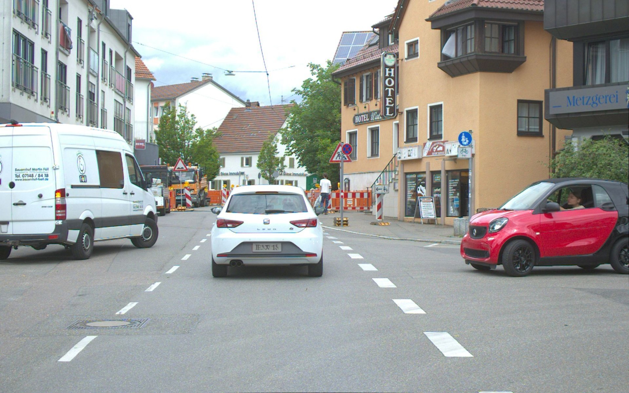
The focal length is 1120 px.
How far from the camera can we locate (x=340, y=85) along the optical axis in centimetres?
6892

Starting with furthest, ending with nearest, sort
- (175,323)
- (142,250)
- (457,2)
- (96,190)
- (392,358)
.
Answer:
1. (457,2)
2. (142,250)
3. (96,190)
4. (175,323)
5. (392,358)

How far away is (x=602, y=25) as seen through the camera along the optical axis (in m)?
32.2

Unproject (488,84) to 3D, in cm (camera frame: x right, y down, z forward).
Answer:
(618, -377, 3945)

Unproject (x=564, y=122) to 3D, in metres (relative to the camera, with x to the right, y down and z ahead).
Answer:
(7.47, -2.06, 33.26)

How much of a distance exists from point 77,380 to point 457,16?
33.5 meters

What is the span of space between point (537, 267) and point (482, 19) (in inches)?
905

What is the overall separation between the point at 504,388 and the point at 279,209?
860 centimetres

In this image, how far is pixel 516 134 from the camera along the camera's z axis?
130 ft

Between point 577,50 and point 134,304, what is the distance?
97.2ft

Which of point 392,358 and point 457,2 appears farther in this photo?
point 457,2

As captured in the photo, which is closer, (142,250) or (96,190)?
(96,190)

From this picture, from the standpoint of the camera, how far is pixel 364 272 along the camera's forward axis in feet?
61.0

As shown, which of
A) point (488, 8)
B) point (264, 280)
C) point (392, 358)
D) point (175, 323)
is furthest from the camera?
point (488, 8)

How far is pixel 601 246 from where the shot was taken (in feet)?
57.9

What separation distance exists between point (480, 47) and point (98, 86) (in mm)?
25374

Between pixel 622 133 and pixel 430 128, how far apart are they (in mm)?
12252

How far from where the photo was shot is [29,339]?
35.8ft

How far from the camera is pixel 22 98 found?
42.0 m

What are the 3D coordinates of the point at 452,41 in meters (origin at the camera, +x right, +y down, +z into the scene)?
(5.16, -5.53, 41.37)

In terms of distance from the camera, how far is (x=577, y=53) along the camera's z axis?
40357mm

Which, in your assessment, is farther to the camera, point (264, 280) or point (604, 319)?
point (264, 280)

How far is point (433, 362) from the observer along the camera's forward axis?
949 centimetres
